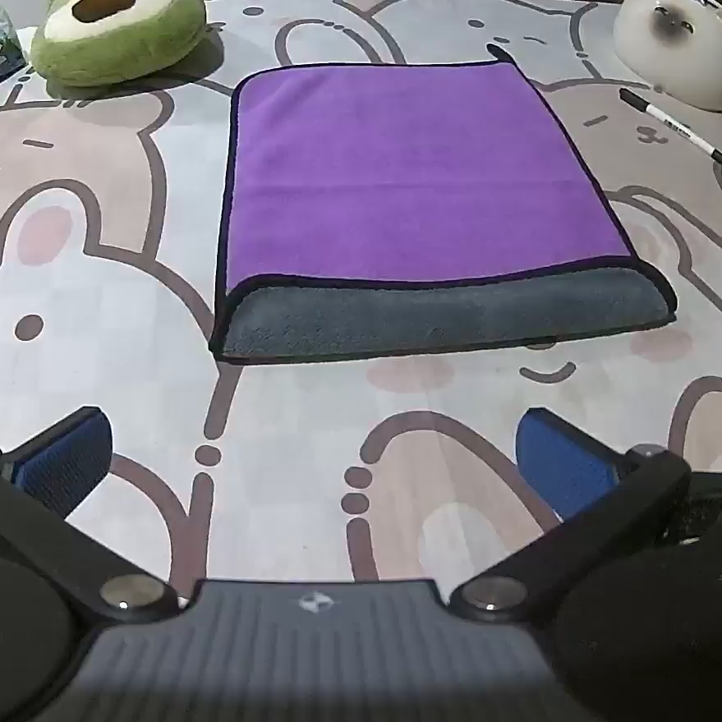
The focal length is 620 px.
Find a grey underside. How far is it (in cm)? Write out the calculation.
Position in the image: (290, 321)
Endpoints: (444, 287), (447, 349)
Size in pixels = √((447 - 444)² + (349 - 287)²) = 62 px
Physical size ≈ 3.8 cm
Depth = focal length · physical size / size in pixels = 620 · 3.8 / 62 = 38.0 cm
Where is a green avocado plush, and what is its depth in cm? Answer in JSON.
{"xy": [117, 20], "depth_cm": 50.5}
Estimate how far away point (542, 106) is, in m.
0.537
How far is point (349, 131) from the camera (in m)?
0.499
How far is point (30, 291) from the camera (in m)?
0.389
